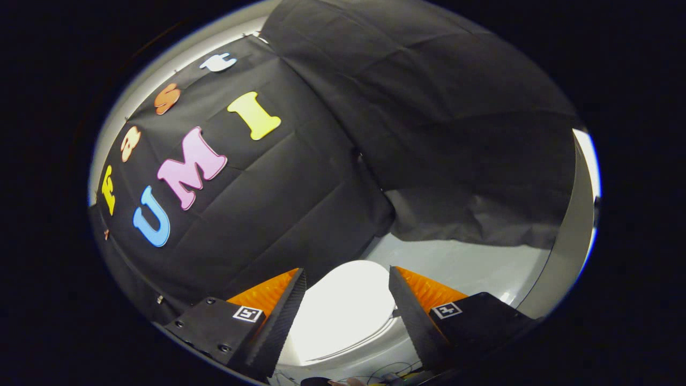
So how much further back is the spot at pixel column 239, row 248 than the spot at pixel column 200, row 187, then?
4in.
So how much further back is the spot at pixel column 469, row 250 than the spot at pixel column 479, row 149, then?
7in.
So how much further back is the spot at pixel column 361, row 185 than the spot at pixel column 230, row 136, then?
12in.
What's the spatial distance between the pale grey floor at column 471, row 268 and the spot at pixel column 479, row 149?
22in.
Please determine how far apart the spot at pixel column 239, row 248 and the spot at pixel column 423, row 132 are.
38in.
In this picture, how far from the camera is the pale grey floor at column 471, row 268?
22in.
